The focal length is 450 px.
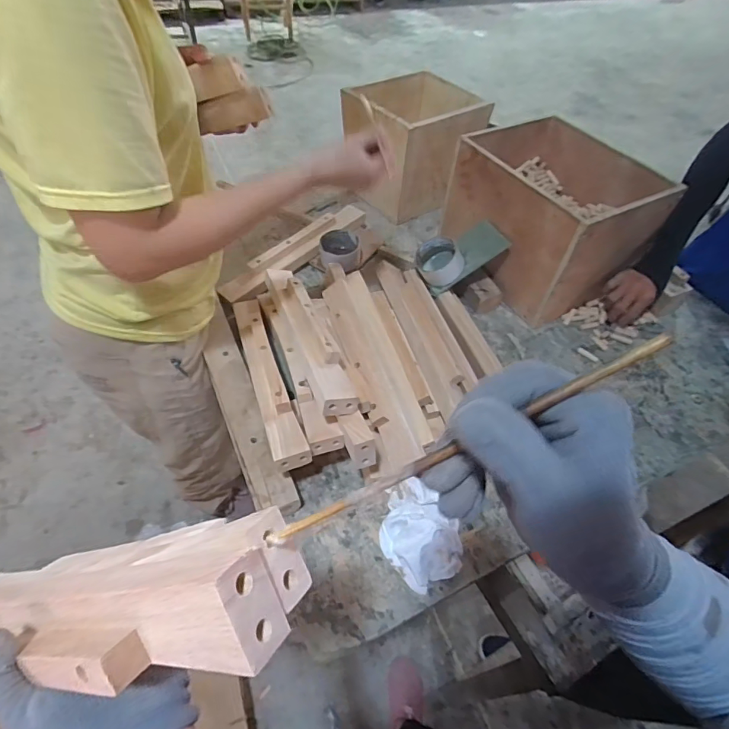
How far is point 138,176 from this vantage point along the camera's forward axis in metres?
0.447

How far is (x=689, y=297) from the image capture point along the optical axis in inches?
36.59

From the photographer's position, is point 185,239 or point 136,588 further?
point 185,239

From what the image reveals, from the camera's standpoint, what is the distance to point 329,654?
534 mm

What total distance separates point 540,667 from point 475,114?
3.413ft

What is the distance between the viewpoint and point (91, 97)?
395 millimetres

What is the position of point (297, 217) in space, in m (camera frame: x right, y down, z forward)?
(-0.155, -0.338, 1.031)

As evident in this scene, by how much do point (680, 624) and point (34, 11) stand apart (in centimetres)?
60.8

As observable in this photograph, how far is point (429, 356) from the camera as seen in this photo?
2.419 ft

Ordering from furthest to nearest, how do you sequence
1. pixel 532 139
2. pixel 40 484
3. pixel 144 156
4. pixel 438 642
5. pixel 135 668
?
pixel 40 484, pixel 438 642, pixel 532 139, pixel 144 156, pixel 135 668

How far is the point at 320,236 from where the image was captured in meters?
0.927

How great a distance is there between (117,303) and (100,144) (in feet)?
0.845

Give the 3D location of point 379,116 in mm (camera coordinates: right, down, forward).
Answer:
(30, -504, 911)

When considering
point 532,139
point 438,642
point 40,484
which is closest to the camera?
point 532,139

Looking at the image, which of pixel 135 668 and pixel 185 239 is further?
pixel 185 239

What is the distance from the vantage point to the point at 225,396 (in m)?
0.696

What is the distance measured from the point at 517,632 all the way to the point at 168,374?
641 mm

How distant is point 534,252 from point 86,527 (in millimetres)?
1448

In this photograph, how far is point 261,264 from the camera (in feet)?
2.889

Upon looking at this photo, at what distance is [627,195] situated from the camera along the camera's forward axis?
86.1 centimetres

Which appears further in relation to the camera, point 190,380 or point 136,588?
point 190,380

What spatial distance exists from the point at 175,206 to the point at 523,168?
2.671ft

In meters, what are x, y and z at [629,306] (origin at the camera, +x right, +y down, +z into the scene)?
(0.495, -0.109, 0.838)
